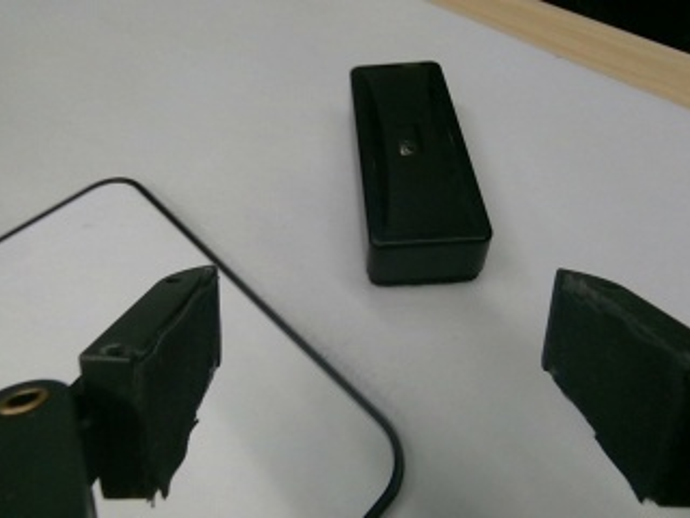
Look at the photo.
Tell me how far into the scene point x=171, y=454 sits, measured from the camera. 7.3 cm
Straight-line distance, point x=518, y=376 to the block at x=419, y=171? 9.3 cm
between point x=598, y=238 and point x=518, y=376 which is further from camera Point x=598, y=238
